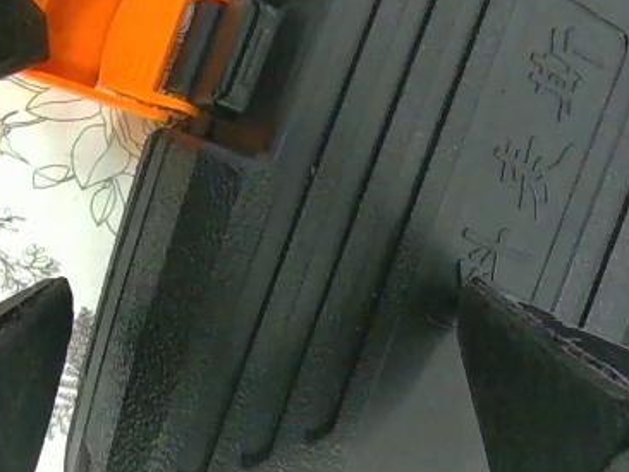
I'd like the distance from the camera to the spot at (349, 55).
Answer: approximately 132 mm
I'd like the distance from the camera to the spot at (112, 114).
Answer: approximately 179 mm
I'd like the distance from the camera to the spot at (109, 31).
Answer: approximately 160 mm
